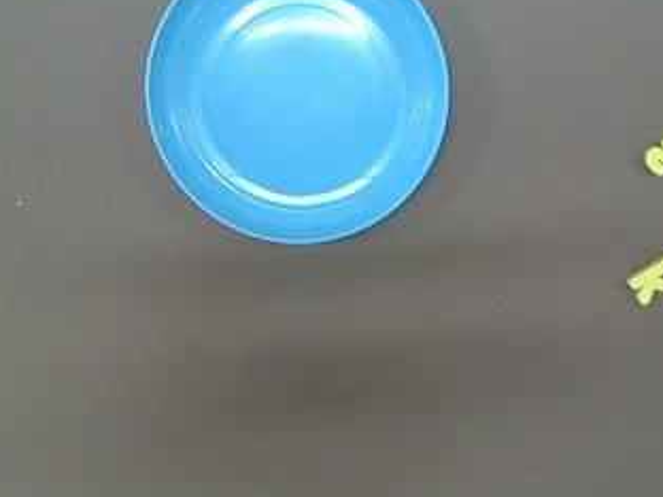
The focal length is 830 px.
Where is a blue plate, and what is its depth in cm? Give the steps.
Location: (298, 90)
Endpoints: (145, 91), (449, 91)
Size in the image = 449 - 145 = 304 px
Physical size ≈ 19.8 cm
Depth = focal length × physical size / size in the image = 830 × 19.8 / 304 = 54.1 cm
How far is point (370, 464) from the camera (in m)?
0.610
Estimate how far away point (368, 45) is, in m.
0.548
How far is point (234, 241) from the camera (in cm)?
57.9
